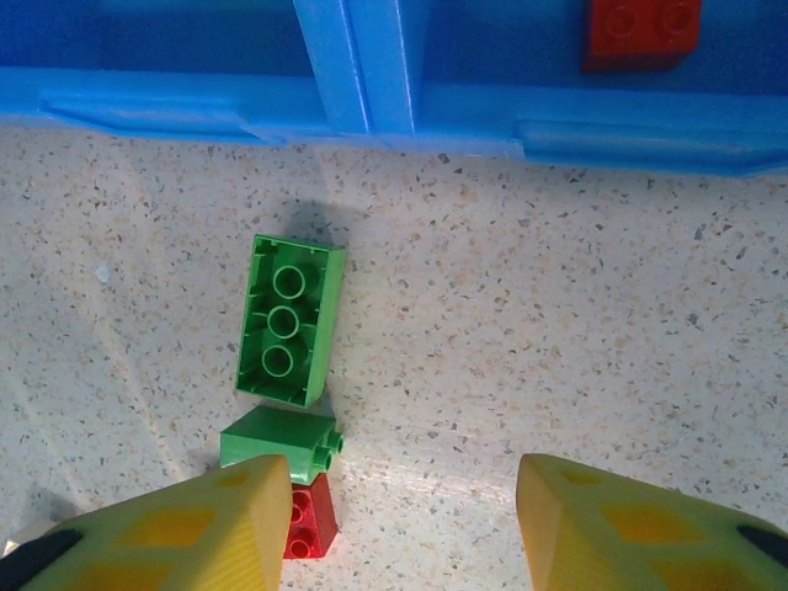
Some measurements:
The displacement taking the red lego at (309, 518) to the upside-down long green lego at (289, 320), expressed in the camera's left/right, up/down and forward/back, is 7 millimeters left, 82 millimeters up and 3 millimeters back.
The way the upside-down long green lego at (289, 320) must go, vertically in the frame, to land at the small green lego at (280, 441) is down.
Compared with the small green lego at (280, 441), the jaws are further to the right in the image.
